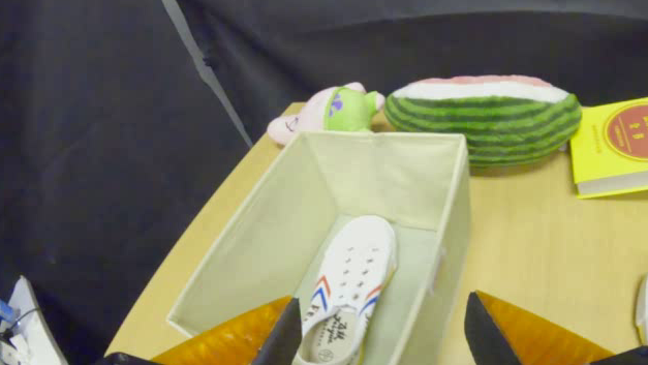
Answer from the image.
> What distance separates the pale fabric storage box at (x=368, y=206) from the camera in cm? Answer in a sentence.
The pale fabric storage box at (x=368, y=206) sits about 40.5 centimeters away.
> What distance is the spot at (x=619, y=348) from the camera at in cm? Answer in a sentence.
It's roughly 18.5 centimeters from the lens.
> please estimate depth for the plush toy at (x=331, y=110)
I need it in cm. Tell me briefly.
Close to 52.4 centimeters.
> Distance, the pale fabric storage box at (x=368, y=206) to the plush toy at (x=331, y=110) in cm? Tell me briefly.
Best guess: 20.9 centimeters.
